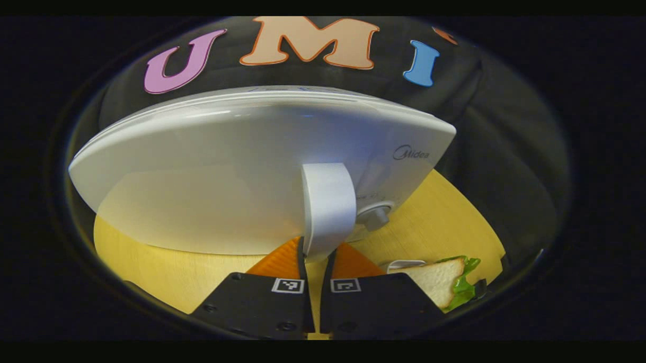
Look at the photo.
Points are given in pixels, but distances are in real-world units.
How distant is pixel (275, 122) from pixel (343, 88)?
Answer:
0.417 metres
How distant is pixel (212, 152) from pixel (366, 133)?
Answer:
0.086 metres
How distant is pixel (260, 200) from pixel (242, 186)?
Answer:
0.018 metres
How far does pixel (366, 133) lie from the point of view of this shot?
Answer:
0.088 metres
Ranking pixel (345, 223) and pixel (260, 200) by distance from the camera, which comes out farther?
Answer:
pixel (260, 200)
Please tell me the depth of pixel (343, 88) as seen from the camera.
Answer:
0.392 metres
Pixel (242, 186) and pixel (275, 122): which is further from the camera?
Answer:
pixel (242, 186)
